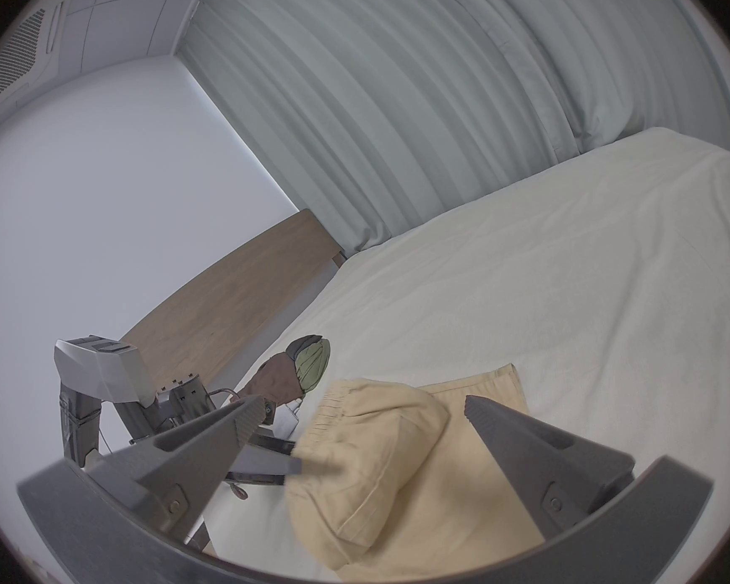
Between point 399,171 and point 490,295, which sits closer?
point 490,295

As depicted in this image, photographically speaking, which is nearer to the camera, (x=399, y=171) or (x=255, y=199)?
(x=399, y=171)

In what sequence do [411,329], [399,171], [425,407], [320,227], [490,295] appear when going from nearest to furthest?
[425,407] → [490,295] → [411,329] → [399,171] → [320,227]

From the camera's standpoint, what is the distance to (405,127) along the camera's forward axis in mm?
899

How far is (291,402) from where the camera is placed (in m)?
0.47

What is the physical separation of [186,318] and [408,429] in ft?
3.35

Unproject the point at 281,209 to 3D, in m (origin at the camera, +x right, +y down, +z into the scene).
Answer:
(-0.562, -0.558, 1.362)

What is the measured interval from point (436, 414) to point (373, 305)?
0.47 meters

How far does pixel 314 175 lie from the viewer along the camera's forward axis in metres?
1.24

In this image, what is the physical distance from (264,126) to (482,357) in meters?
1.64

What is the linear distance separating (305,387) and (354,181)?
1146mm

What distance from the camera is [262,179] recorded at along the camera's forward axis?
1304mm

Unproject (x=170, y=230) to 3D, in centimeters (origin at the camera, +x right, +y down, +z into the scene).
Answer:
(-98.3, -30.8, 85.1)

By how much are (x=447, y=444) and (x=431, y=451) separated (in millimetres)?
20

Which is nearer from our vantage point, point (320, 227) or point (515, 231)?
point (515, 231)

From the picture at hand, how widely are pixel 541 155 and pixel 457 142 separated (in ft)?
1.30

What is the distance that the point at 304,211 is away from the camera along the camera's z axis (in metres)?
1.40

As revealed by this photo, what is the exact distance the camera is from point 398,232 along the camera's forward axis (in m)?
1.29

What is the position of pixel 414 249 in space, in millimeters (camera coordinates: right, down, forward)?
(203, -173, 876)

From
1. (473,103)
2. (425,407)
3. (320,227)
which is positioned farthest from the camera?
(320,227)

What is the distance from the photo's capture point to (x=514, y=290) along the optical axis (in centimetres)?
34.9

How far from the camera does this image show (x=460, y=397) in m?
0.25

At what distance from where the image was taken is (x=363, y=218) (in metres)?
1.33
